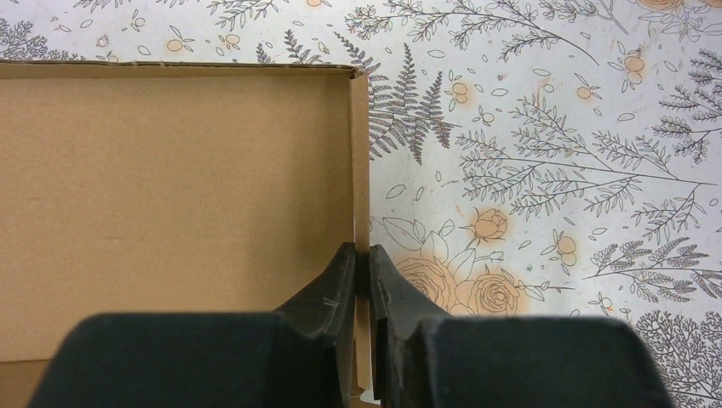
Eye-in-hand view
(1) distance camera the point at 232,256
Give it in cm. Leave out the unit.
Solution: 16.2
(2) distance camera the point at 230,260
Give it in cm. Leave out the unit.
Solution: 16.3
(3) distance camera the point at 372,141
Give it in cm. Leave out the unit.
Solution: 21.1
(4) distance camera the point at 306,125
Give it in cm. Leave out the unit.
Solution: 15.1
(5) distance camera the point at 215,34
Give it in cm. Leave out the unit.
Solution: 22.0
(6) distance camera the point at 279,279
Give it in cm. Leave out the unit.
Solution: 16.7
